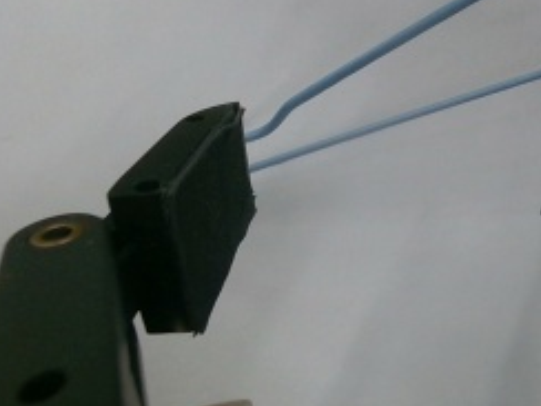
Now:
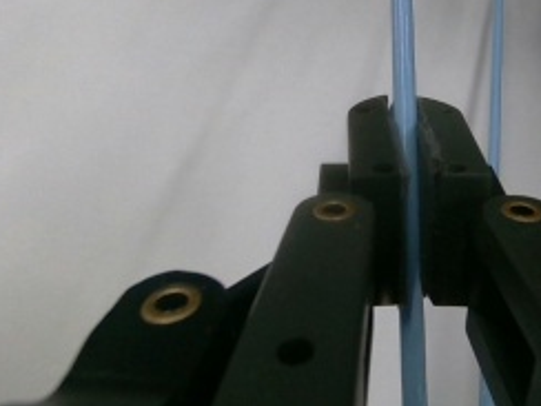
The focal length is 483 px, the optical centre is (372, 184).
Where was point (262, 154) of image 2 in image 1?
[355, 162]
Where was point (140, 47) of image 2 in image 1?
[250, 35]
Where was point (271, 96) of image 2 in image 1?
[371, 106]
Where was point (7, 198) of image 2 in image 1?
[100, 158]
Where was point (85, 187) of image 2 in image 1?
hidden
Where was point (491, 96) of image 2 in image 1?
out of view
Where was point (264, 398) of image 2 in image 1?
on the gripper
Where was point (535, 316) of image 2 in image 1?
on the gripper
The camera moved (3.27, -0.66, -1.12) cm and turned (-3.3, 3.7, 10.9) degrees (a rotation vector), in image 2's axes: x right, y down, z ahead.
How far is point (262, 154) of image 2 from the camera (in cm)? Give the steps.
Same point in image 1: (355, 162)
Lens distortion: small
Corrected for the turn = (355, 162) rotated by (3.3, -3.7, -10.9) degrees = (317, 141)
Disparity in x = 317 - 262 = 55 px
Pixels from centre = 317 - 372 = -55 px
Depth = (focal length * move right - pixels from centre * move ahead) / disparity = (483 * 3.27 - (-55) * (-1.12)) / 55 = (1579.41 - 61.6) / 55 = 1517.81 / 55 = 27.6 cm
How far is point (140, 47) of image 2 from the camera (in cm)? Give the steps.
Same point in image 1: (250, 35)
Lens distortion: small
Corrected for the turn = (250, 35) rotated by (3.3, -3.7, -10.9) degrees = (184, 31)
Disparity in x = 184 - 140 = 44 px
Pixels from centre = 184 - 372 = -188 px
Depth = (focal length * move right - pixels from centre * move ahead) / disparity = (483 * 3.27 - (-188) * (-1.12)) / 44 = (1579.41 - 210.56) / 44 = 1368.85 / 44 = 31.1 cm
